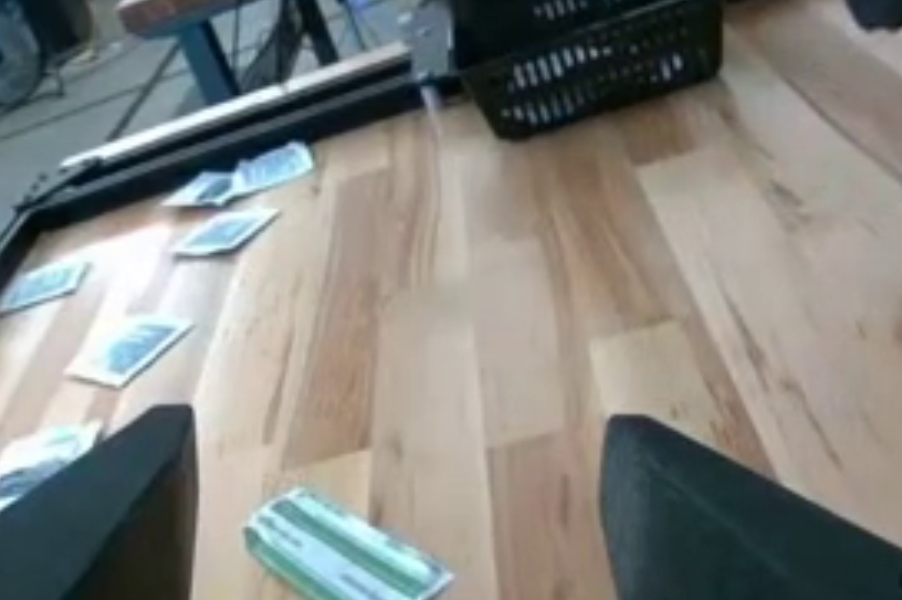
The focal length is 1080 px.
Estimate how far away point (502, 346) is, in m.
0.453
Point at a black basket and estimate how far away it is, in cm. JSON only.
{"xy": [628, 21], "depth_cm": 62.0}
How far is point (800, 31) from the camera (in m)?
0.655
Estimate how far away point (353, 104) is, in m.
0.798
